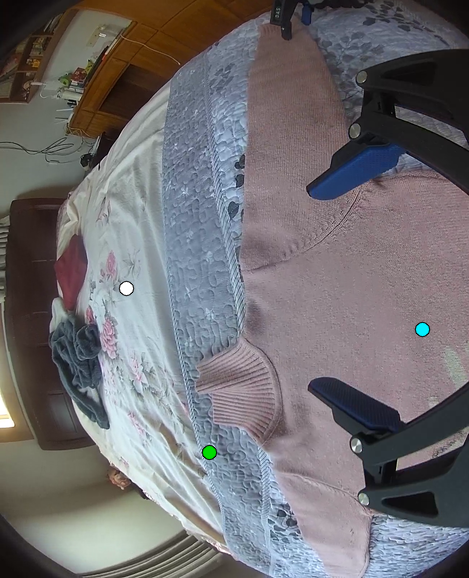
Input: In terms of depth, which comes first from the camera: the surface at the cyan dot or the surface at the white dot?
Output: surface at the cyan dot
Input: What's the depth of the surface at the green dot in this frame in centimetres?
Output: 36.2
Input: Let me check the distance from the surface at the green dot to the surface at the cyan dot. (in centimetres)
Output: 43.4
